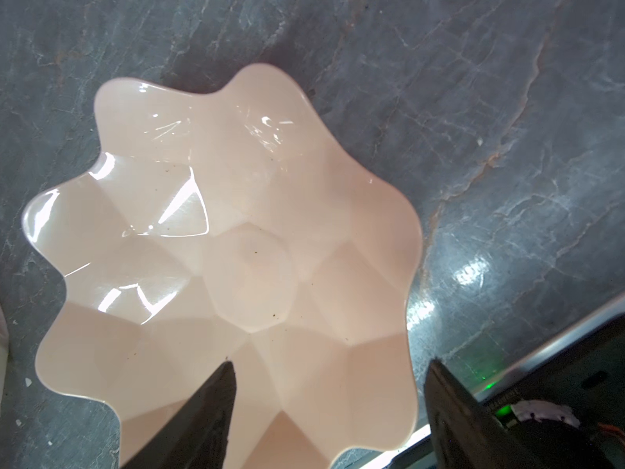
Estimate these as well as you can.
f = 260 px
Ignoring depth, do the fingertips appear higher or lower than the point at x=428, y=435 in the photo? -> higher
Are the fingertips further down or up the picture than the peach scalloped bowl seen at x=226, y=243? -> down
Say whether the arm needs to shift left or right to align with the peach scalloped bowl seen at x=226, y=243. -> left
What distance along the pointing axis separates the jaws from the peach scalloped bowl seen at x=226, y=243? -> 12.1 cm
